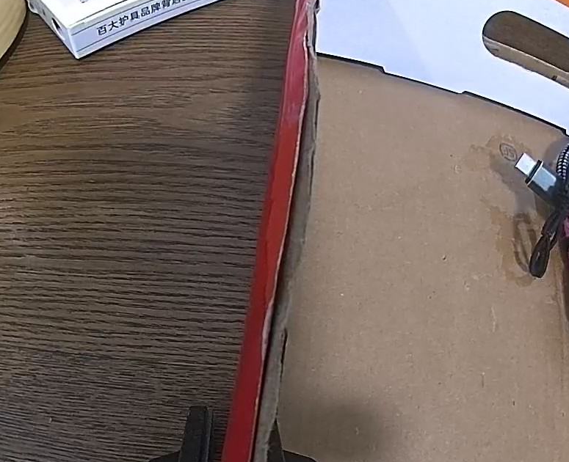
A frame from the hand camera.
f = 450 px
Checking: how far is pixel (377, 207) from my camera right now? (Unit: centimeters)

Its depth is about 15.8 cm.

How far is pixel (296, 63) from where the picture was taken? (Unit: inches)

The camera is 3.7 in from pixel (296, 63).

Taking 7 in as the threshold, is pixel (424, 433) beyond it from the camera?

nope

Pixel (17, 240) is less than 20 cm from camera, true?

yep

